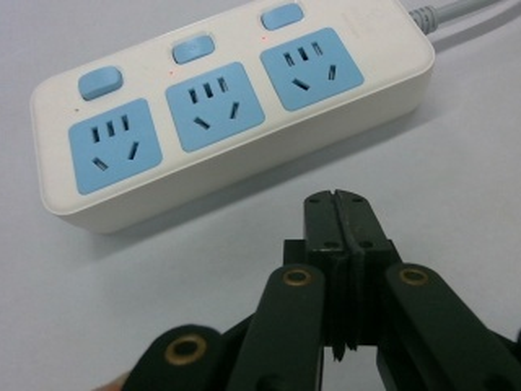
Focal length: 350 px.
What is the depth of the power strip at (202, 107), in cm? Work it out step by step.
Actual span ≈ 16.3 cm
Endpoints: (40, 170), (415, 26)
Span in the image = √((415 - 40)² + (170 - 26)²) = 402 px
Distance = focal length × actual span / span in the image = 350 × 16.3 / 402 = 14.2 cm
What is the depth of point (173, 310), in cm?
14.3
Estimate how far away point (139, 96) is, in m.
0.147
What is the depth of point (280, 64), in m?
0.147
